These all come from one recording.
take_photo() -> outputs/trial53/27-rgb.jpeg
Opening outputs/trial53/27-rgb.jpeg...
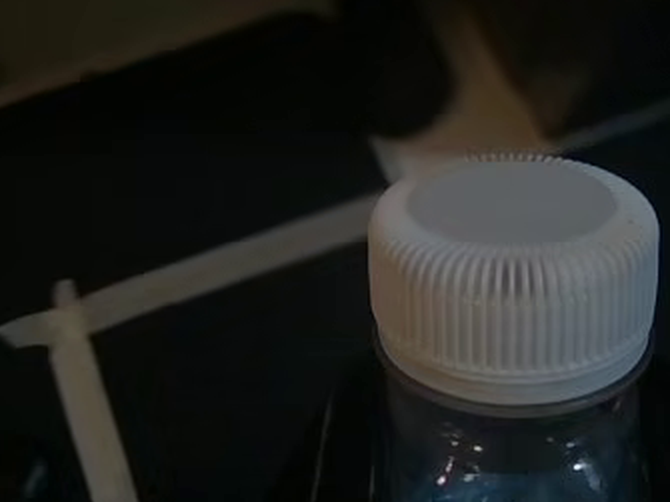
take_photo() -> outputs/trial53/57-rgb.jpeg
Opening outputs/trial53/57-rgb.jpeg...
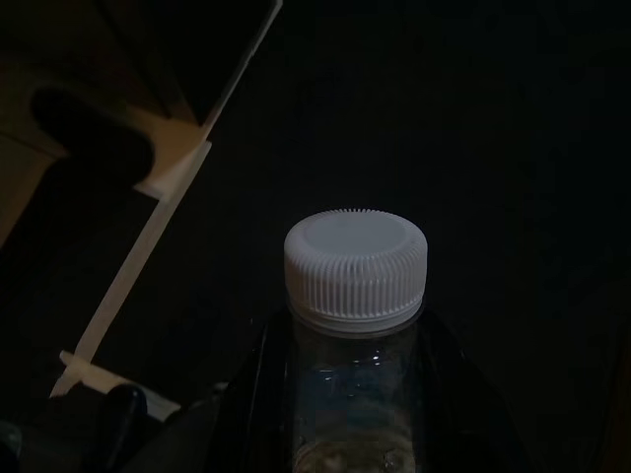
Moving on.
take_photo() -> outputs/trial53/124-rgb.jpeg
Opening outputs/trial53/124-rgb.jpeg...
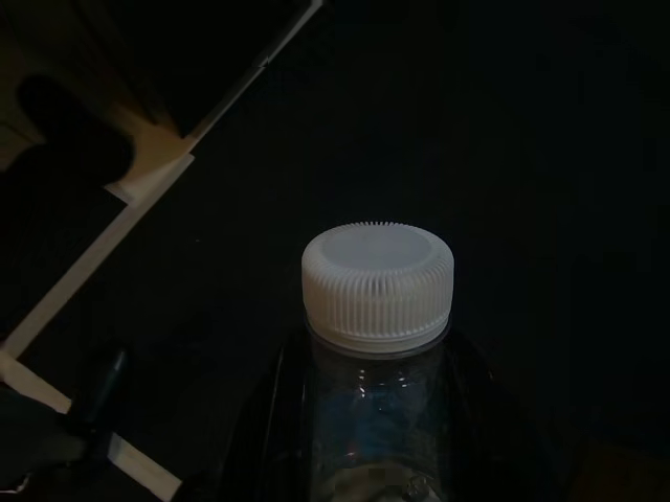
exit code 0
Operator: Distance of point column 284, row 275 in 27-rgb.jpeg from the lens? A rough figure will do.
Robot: The camera is 588 mm from point column 284, row 275 in 27-rgb.jpeg.
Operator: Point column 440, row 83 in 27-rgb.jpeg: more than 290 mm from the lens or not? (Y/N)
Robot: Y
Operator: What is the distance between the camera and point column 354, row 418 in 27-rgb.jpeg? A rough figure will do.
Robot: Approximately 81 mm.
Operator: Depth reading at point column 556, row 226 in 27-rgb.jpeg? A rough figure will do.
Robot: Approximately 73 mm.
